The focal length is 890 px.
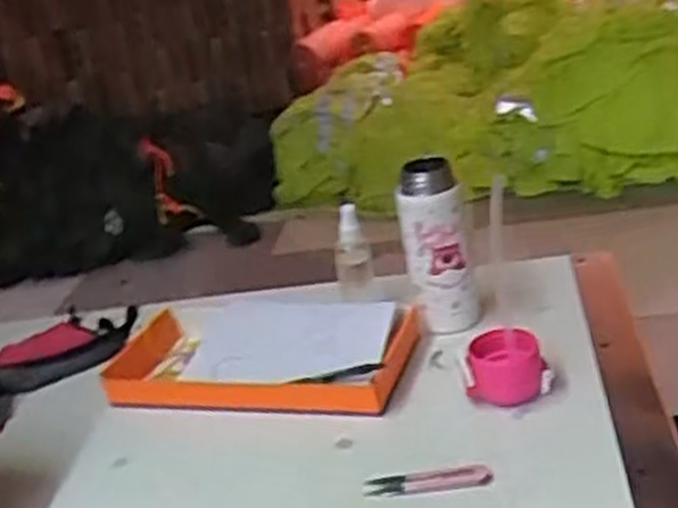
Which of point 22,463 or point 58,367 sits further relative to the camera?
point 58,367

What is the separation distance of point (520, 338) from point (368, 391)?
15.1cm

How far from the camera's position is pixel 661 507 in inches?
37.00

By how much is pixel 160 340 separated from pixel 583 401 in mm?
488

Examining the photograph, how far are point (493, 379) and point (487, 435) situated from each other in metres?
0.067

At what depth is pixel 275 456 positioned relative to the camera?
0.804 meters

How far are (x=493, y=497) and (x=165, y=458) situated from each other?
1.040ft

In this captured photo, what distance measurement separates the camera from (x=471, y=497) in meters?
0.712

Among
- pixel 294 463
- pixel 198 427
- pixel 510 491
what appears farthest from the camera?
pixel 198 427

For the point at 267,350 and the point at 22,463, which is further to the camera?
the point at 267,350

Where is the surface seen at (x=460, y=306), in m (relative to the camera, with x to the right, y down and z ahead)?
(0.128, 0.055, 0.934)

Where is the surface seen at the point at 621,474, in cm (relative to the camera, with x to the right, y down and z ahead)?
(23.6, 18.4, 73.4)

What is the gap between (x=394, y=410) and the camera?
825 millimetres

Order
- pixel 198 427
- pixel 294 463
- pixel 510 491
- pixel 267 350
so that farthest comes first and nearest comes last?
pixel 267 350 → pixel 198 427 → pixel 294 463 → pixel 510 491

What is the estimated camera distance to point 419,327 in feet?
3.081

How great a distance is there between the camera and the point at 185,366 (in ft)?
3.214

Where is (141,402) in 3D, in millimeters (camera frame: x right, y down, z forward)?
(-204, 154, 919)

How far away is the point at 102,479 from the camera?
83.3 cm

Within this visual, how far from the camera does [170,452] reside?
846 mm

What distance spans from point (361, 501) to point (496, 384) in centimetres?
17.1

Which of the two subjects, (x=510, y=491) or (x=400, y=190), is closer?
(x=510, y=491)

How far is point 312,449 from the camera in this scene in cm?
80.6

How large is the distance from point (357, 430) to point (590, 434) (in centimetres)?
20.7
